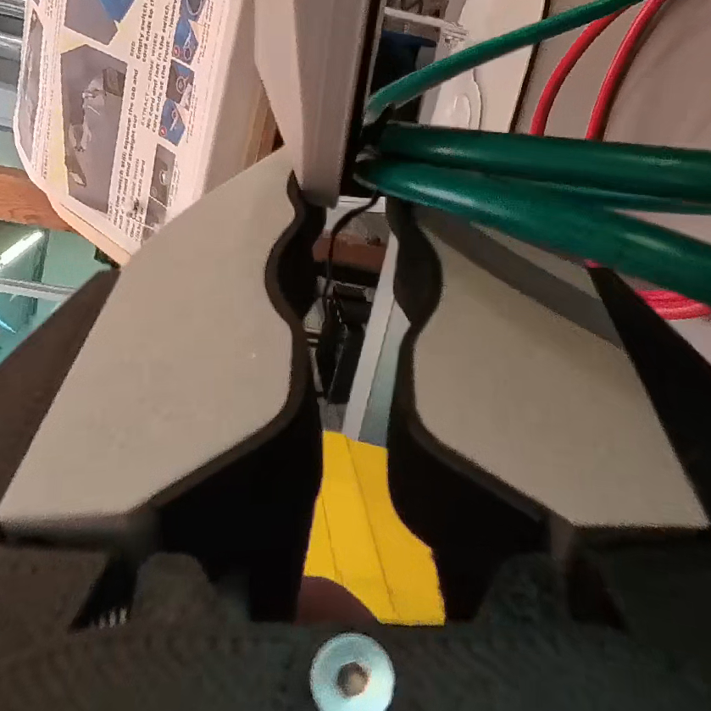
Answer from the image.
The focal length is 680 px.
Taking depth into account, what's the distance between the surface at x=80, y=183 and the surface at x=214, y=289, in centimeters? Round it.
I'd say 51 cm.
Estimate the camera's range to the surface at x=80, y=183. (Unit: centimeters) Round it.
53 cm or so.
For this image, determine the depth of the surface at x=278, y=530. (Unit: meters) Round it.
It's about 0.08 m away.
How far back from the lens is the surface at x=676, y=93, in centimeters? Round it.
Looks like 25 cm.
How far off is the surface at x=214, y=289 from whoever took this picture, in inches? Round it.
Estimated at 4 in.
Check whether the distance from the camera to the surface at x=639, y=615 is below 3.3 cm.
no
